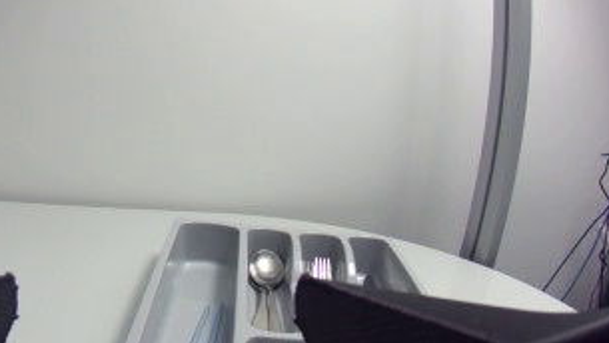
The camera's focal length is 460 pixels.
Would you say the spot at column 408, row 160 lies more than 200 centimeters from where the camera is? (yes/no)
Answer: no
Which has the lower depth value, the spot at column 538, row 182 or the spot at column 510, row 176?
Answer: spot at column 510, row 176
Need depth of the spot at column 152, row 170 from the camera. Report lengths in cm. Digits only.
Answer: 77
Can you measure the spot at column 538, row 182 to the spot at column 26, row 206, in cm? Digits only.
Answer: 113
